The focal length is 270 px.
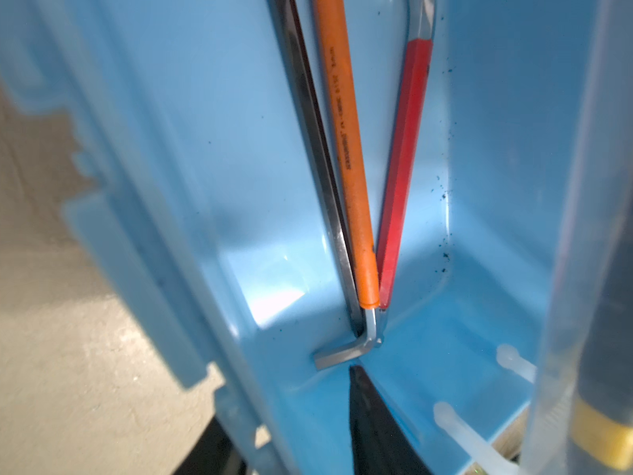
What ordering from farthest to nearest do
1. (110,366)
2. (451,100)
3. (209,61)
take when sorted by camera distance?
1. (451,100)
2. (110,366)
3. (209,61)

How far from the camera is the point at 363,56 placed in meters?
0.108

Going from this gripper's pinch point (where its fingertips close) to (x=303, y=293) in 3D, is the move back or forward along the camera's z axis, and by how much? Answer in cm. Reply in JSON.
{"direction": "forward", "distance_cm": 3.9}

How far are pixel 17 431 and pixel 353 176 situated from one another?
0.162 m

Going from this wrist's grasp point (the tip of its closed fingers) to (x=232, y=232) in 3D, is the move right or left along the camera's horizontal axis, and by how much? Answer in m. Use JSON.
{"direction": "left", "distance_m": 0.029}

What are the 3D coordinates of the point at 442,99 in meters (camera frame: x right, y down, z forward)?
(0.061, -0.063, 0.132)

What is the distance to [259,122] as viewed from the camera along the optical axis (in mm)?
98

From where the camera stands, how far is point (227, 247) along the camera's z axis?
0.110m

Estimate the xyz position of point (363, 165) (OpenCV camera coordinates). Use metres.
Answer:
(0.020, -0.029, 0.116)

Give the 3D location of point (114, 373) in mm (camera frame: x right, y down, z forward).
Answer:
(-85, 53, 109)

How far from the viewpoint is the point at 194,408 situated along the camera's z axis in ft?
0.436

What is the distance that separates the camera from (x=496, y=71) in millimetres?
114

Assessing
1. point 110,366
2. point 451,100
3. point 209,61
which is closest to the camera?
point 209,61

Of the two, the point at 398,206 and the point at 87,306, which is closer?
the point at 87,306

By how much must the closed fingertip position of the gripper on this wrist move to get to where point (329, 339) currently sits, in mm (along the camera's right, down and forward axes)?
(13, 5, 55)

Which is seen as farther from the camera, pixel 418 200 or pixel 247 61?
pixel 418 200

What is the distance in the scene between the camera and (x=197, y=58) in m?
0.083

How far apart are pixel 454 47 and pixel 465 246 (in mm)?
96

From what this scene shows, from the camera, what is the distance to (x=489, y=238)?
0.483ft

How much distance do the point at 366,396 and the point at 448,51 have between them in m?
0.139

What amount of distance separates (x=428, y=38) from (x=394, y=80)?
20 mm

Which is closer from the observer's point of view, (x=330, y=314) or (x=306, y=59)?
(x=306, y=59)

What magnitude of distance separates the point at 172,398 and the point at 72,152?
107mm

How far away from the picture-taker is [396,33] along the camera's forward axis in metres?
0.110

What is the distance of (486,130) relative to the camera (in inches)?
4.99

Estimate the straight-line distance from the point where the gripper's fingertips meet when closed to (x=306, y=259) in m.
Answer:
0.051

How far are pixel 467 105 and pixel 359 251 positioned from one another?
8.2 cm
